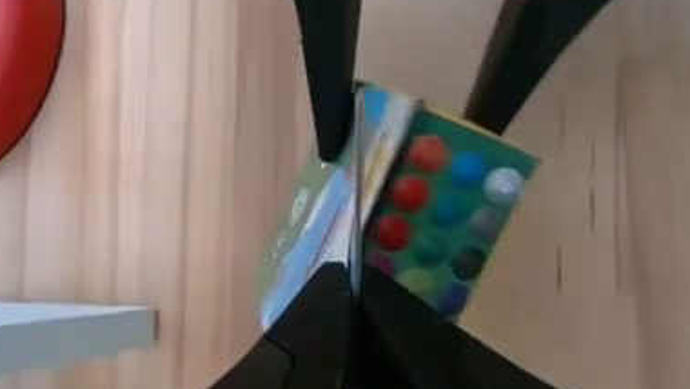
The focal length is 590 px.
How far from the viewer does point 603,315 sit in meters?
0.183

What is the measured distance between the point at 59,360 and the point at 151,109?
114 millimetres

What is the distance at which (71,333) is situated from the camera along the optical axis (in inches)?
7.56

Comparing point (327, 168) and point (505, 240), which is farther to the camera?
point (505, 240)

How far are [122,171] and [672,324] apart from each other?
213 millimetres

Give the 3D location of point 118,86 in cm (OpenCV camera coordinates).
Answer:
(-10.3, -4.9, 26.0)

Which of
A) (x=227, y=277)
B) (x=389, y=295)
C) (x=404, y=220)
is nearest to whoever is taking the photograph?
(x=389, y=295)

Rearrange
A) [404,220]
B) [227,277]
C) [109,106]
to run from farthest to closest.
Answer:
[109,106], [227,277], [404,220]

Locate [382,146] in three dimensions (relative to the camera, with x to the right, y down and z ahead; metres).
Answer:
(0.007, -0.010, 0.118)

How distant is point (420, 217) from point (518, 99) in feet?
0.149

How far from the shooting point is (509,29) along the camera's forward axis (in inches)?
5.45

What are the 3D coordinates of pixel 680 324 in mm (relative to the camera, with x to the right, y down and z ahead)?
(96, 37, 176)

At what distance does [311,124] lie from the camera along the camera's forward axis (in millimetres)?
224

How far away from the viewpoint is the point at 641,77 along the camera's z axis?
7.36 inches

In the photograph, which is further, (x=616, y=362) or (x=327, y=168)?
(x=616, y=362)

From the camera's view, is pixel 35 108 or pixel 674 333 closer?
pixel 674 333

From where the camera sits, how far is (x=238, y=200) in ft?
0.759

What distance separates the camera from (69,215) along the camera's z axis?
0.859ft

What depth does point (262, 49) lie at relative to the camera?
236mm

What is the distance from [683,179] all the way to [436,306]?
105 millimetres

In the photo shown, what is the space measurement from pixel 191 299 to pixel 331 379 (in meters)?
0.181

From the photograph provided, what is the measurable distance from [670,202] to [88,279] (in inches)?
8.89

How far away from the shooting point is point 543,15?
0.428ft
